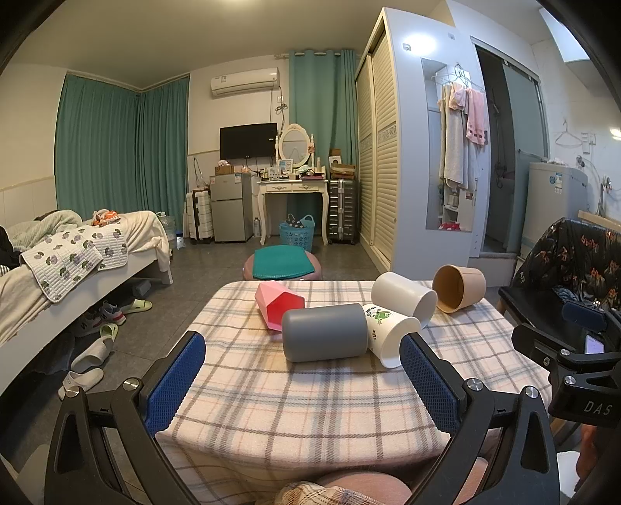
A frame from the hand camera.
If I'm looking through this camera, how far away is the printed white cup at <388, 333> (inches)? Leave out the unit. 10.1
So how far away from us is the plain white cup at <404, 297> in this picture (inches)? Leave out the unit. 13.4
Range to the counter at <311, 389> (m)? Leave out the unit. 0.255
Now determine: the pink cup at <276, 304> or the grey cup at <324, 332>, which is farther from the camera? pink cup
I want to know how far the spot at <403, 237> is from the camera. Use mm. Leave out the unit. 1400
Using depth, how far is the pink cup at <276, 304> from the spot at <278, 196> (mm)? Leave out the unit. 2549
